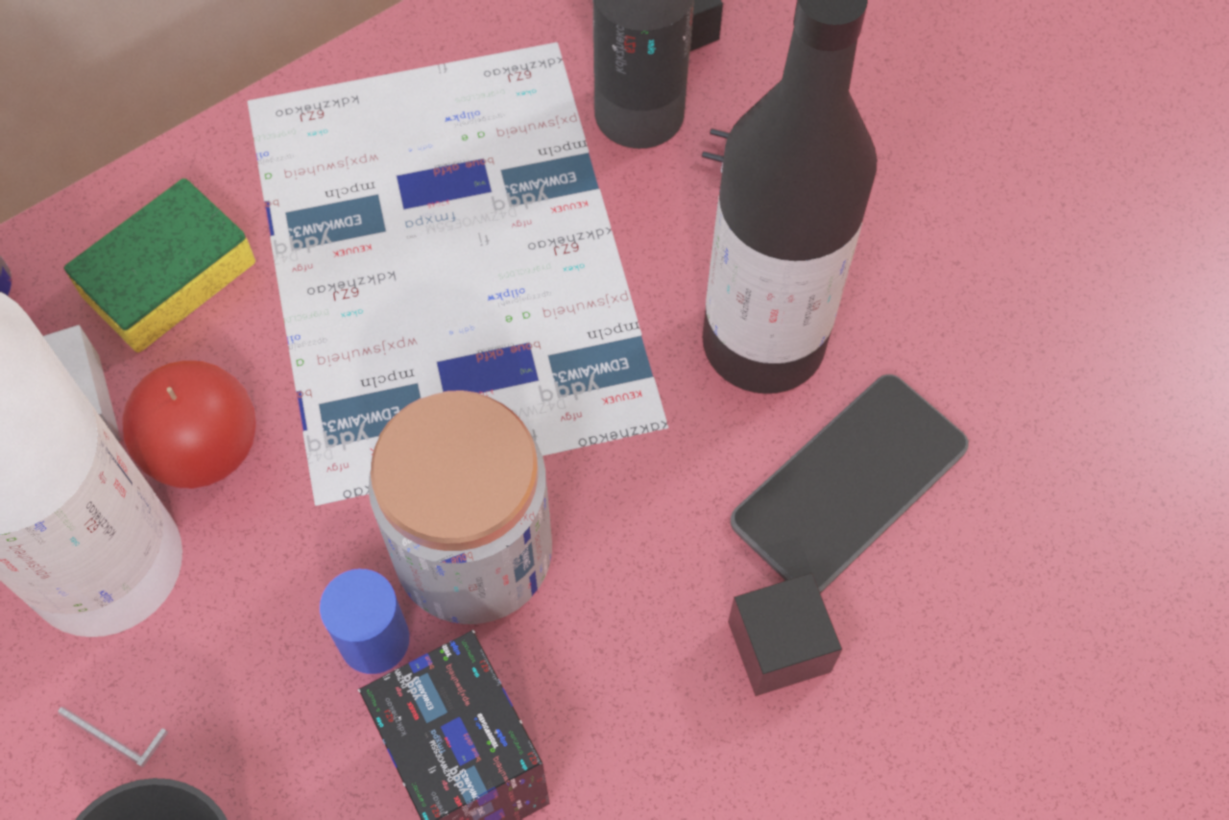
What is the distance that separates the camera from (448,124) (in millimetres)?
963

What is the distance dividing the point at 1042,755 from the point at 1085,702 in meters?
0.039

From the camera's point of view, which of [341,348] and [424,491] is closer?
[424,491]

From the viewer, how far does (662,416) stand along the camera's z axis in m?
0.871

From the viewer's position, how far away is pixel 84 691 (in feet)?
2.613

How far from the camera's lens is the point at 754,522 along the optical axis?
0.833 metres

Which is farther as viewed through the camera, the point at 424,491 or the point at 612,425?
the point at 612,425

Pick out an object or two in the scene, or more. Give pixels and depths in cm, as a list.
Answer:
- sponge (160, 264): 87.6 cm
- cylinder (365, 621): 75.2 cm

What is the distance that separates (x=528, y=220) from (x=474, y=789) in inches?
15.34

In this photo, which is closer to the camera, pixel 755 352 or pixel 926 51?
pixel 755 352

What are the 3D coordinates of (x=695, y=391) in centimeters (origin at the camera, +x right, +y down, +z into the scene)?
(4.9, -1.1, 87.9)

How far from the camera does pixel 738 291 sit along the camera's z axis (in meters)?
0.788

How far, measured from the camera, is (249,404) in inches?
32.58

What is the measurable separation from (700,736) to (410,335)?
0.980 feet

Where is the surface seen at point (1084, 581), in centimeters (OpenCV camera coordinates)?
(26.5, 9.7, 82.7)

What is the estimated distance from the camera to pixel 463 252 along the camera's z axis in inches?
36.23

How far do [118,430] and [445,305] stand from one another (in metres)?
0.207

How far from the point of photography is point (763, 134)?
694 millimetres
